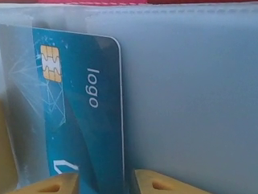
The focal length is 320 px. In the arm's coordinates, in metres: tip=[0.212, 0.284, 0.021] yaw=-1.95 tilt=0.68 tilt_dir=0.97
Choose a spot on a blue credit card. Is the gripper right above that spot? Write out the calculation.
Blue credit card: at (78, 89)
Where the gripper would land: (107, 185)
Gap right in the image ≈ -0.011 m
Gap up in the image ≈ 0.028 m
Image right, in the arm's axes = (cos(yaw), sin(yaw)) = (cos(-1.95), sin(-1.95)) = (-0.370, -0.929)
Image up, in the arm's axes = (-sin(yaw), cos(yaw)) = (0.929, -0.370)
Move = gap right · image right + gap up · image up = -0.011 · (-0.370, -0.929) + 0.028 · (0.929, -0.370) = (0.030, 0.000) m
New position = tip + move = (0.212, 0.284) + (0.030, 0.000) = (0.242, 0.284) m
Length of the move = √(0.030² + 0.000²) = 0.030 m
Lined up (within 0.02 m)? 0.030 ≥ 0.02, so no
